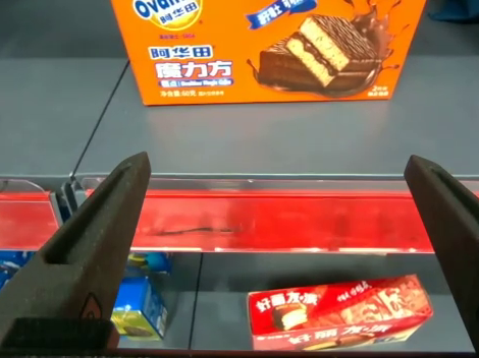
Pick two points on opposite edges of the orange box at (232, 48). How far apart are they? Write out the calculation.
Physical size ≈ 18.8 cm
Opposite edges: (126, 48), (408, 48)
Size in the image = 408 - 126 = 282 px
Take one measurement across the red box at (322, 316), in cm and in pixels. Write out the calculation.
Physical size ≈ 25.2 cm
Opposite edges: (249, 325), (430, 305)
Size in the image = √((430 - 249)² + (325 - 305)²) = 182 px
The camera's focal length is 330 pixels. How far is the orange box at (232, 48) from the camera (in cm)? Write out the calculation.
Depth = focal length × physical size / size in the image = 330 × 18.8 / 282 = 22.0 cm
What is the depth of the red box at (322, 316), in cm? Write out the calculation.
Depth = focal length × physical size / size in the image = 330 × 25.2 / 182 = 45.7 cm
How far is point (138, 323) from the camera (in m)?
0.478
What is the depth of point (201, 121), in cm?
24.4
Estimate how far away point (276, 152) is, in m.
0.222
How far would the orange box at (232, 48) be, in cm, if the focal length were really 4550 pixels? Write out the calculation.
Depth = focal length × physical size / size in the image = 4550 × 18.8 / 282 = 303.3 cm
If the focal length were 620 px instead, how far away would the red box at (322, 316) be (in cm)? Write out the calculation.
Depth = focal length × physical size / size in the image = 620 × 25.2 / 182 = 85.8 cm
